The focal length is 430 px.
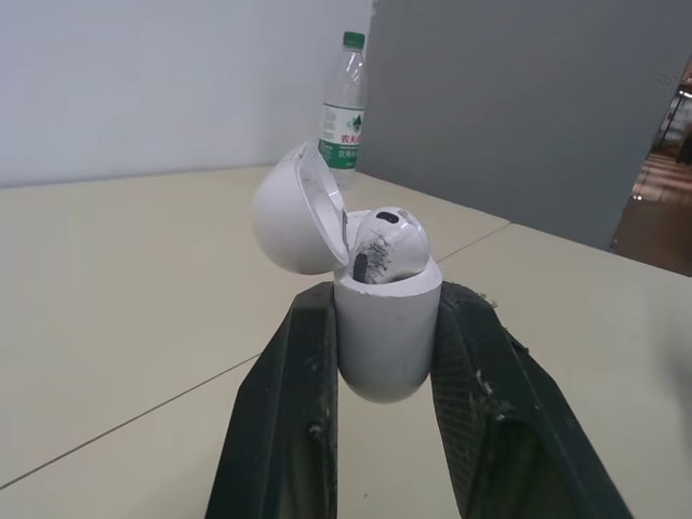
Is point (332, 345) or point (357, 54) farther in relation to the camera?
point (357, 54)

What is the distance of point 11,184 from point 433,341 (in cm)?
57.0

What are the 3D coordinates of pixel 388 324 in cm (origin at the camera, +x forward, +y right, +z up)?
(7.5, 0.7, -1.2)

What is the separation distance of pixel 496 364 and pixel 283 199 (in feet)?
0.143

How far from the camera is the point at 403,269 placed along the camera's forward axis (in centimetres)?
7.6

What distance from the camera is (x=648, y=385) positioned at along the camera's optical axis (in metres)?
0.303

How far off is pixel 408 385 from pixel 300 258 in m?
0.032

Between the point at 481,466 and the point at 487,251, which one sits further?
the point at 487,251

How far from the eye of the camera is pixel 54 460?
7.35 inches

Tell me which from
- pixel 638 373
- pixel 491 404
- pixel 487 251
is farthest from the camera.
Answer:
pixel 487 251

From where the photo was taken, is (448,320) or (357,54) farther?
(357,54)

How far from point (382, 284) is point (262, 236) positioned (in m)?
0.023

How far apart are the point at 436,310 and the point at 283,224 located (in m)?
0.032

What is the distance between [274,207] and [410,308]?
2.9 cm

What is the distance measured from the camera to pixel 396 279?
0.076 m

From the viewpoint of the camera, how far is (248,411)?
0.206ft

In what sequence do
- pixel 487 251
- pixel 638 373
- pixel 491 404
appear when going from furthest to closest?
pixel 487 251
pixel 638 373
pixel 491 404

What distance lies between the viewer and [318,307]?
0.077 m

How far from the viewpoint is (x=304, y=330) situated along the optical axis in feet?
0.235

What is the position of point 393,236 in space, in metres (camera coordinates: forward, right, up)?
(0.076, 0.008, 0.004)

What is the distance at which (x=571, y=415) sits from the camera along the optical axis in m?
0.061

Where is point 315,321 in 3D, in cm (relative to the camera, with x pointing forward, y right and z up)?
(7.4, -0.6, -1.1)

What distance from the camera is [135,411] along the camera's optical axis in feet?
0.714
